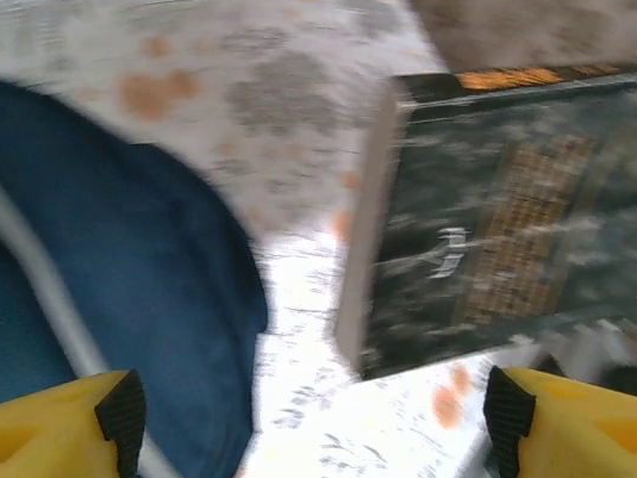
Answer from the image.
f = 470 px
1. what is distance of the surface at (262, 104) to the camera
44.7 cm
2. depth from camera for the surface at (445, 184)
17.0 cm
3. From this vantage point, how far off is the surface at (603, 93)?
16.8 cm
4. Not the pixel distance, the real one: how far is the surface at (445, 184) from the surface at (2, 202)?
19.5 cm
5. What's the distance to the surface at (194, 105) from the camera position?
39.7 cm
